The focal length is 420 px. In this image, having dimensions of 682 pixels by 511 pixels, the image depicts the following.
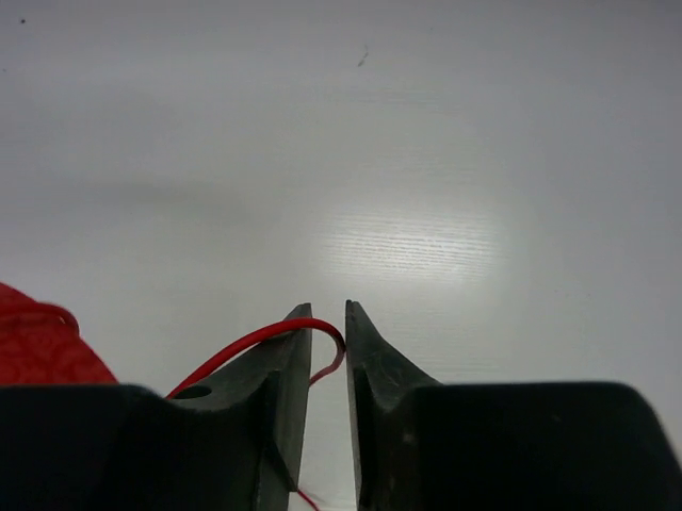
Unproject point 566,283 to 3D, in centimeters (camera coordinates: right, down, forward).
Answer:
(19.8, 2.2, 37.1)

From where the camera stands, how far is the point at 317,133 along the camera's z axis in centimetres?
39.8

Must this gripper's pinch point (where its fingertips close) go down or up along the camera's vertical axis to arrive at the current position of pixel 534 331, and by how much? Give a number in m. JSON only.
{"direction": "down", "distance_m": 0.044}

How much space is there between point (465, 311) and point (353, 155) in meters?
0.174

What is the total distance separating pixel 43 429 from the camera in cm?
3.1

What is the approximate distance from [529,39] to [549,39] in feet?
0.070

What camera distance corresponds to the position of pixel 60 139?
15.37 inches

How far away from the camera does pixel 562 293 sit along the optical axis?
0.369 m

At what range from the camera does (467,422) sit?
0.031 meters

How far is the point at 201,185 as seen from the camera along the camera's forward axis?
384 millimetres

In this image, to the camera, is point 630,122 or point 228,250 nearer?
point 228,250

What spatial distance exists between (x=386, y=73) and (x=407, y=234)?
166mm

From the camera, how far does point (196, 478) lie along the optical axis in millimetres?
45

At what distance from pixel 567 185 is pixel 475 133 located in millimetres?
99

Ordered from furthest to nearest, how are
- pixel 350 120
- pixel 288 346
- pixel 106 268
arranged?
1. pixel 350 120
2. pixel 106 268
3. pixel 288 346

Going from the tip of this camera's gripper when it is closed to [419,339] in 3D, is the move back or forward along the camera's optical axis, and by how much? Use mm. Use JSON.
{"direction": "forward", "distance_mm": 208}

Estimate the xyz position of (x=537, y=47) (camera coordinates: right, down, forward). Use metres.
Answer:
(0.199, -0.217, 0.426)

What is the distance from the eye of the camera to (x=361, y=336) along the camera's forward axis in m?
0.107

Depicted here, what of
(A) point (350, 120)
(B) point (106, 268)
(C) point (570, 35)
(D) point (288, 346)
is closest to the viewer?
(D) point (288, 346)

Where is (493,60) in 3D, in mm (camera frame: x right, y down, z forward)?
(152, -201, 421)

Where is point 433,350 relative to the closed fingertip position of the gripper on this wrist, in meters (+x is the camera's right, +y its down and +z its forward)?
(0.081, 0.059, 0.207)

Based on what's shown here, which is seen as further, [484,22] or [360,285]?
[484,22]

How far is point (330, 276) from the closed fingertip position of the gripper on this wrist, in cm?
21.9

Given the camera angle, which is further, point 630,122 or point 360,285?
point 630,122

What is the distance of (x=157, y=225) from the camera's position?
0.375 metres

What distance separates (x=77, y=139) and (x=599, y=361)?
0.511m

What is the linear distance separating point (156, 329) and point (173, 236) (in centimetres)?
8.2
